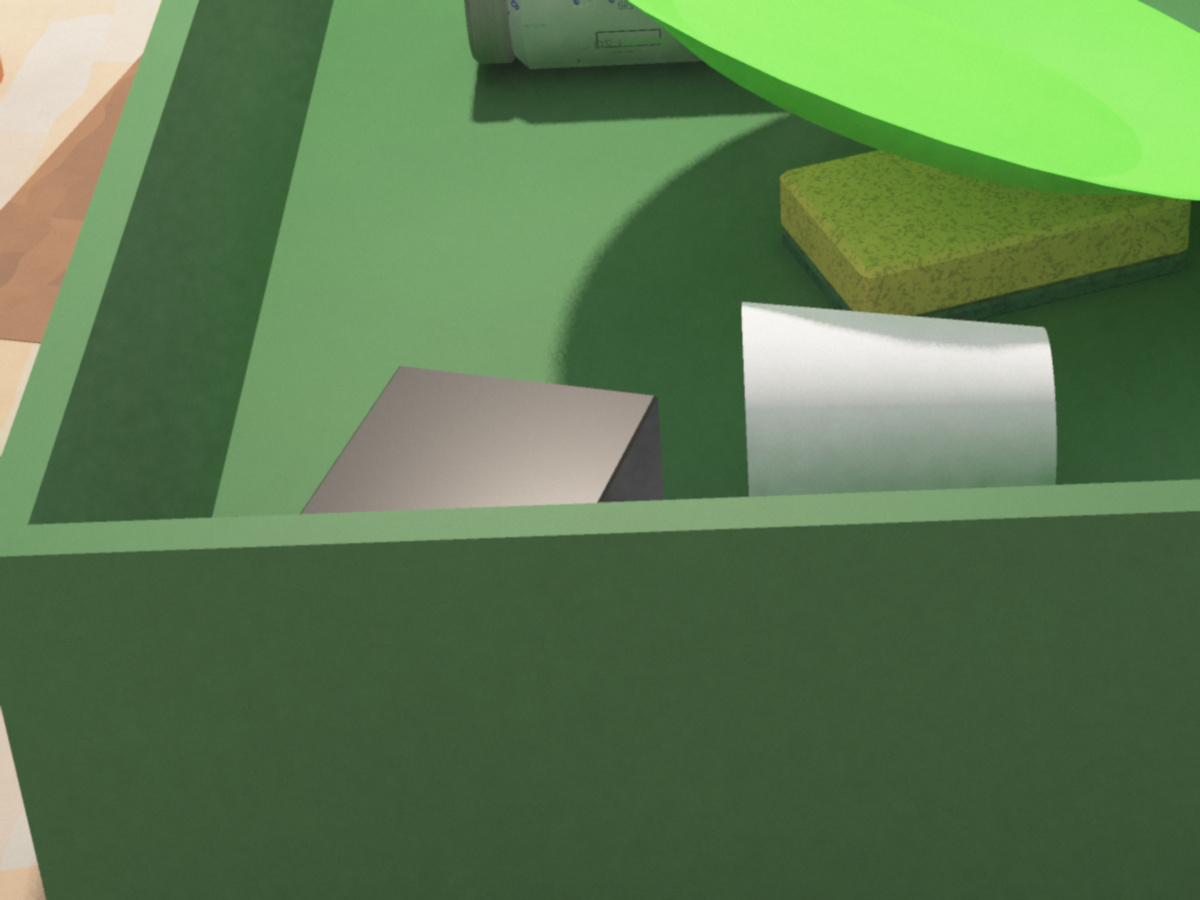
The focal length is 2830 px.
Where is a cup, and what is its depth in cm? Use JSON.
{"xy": [894, 402], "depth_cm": 73.2}
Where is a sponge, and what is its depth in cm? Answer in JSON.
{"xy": [967, 239], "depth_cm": 85.3}
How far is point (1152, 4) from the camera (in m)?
1.04
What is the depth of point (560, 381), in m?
0.85
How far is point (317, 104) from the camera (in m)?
1.01
